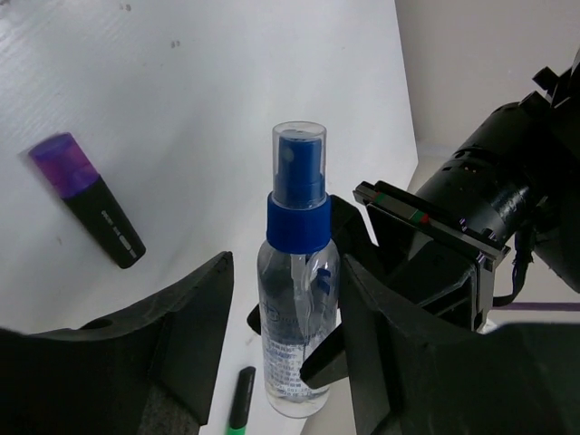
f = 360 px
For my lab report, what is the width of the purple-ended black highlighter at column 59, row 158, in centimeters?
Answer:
roughly 2.6 cm
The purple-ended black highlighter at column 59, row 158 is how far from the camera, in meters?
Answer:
roughly 0.206 m
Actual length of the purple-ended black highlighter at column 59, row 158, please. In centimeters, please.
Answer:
roughly 10.3 cm
